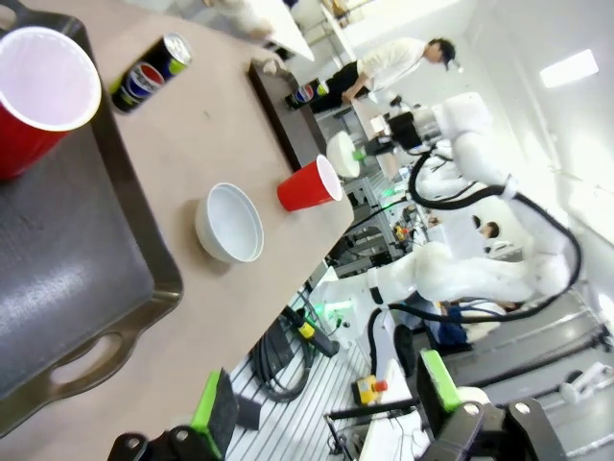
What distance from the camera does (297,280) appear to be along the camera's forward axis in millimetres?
646

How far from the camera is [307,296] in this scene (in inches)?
38.24

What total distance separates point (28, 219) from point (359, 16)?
4387mm

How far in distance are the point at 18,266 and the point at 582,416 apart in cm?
320.8

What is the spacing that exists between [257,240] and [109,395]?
295 millimetres

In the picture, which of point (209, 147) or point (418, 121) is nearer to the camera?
point (209, 147)

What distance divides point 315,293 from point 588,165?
309.5cm

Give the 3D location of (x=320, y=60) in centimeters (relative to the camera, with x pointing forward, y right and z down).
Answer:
(373.3, 16.5, -204.7)

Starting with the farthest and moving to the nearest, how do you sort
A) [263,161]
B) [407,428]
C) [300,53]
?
[300,53] > [407,428] > [263,161]

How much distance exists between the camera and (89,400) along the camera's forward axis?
0.24 metres

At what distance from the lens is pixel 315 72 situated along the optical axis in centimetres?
378.5

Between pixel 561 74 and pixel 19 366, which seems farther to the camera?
pixel 561 74

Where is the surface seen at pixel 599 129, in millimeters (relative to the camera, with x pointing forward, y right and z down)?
(2108, 2495, -910)

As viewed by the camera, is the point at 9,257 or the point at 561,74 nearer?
the point at 9,257

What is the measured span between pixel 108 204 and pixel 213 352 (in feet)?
0.69

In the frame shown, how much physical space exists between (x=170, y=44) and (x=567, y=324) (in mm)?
4089

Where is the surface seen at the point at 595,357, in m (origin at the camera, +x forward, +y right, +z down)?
(2.262, 2.657, 1.121)

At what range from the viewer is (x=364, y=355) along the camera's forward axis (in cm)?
114.4

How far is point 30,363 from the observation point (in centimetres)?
19.8

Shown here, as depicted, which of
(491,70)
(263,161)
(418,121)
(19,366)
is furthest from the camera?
(491,70)

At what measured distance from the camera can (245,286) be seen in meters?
0.50

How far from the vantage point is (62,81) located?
0.22m

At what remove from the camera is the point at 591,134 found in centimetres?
226.0
